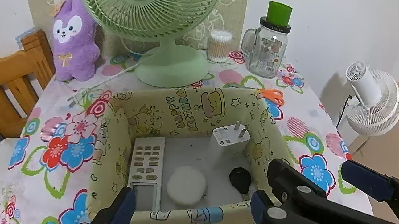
Which one is closer to the lens, the black key fob near (240,179) or the purple plush near (72,39), in this image?
Answer: The black key fob
narrower than 0.74 in, the black key fob near (240,179)?
Answer: Nope
What is the depth value of the white remote near (146,172)? Measure in inches.
Answer: 9.5 in
Give me the depth of the white round puck near (186,185). Measure in inches.
Answer: 9.4 in
